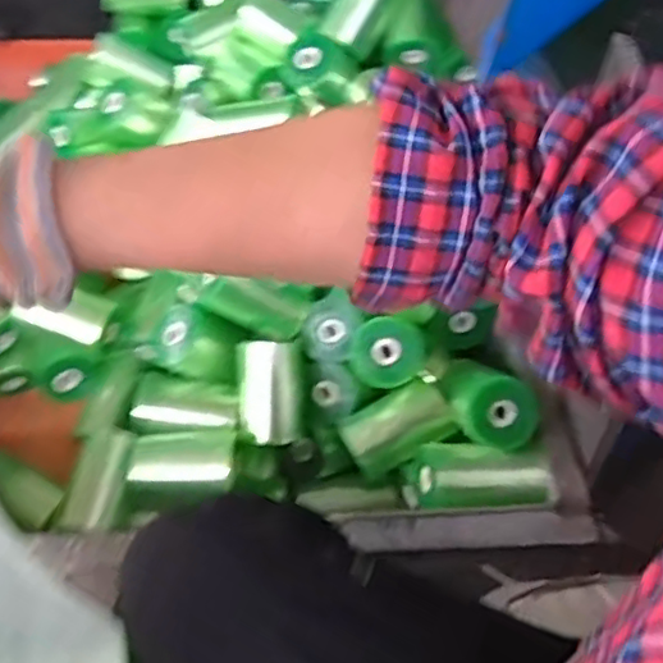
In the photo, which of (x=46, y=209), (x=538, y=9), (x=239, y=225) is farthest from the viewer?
(x=538, y=9)

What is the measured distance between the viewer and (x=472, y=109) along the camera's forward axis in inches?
10.98

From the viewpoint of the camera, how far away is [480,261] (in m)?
0.287

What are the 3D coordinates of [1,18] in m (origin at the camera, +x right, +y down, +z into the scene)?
(-0.488, -0.463, 1.027)

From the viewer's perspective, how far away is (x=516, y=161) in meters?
0.275

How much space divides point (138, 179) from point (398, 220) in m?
0.096

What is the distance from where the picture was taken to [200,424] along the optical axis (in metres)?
0.804

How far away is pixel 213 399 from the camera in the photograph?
820 millimetres

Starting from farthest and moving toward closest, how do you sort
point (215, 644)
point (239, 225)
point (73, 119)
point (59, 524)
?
point (73, 119)
point (59, 524)
point (215, 644)
point (239, 225)

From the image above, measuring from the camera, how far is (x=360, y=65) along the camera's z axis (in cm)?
84.8

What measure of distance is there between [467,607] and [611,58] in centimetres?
43.7

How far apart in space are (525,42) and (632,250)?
0.474 metres

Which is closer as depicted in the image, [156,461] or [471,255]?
[471,255]

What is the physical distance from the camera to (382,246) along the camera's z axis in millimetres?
281

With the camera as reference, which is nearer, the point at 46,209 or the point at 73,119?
the point at 46,209

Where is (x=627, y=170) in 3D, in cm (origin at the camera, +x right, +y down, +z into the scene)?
(9.7, -5.4, 25.1)

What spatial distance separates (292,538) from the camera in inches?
17.47

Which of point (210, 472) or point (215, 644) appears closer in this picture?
point (215, 644)

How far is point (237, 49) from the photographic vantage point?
0.907 meters

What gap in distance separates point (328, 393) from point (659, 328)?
576mm

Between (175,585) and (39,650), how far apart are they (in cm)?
8.2

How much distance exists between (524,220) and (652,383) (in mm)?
69

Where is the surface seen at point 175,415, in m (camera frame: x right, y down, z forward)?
(-0.169, 0.089, 0.814)
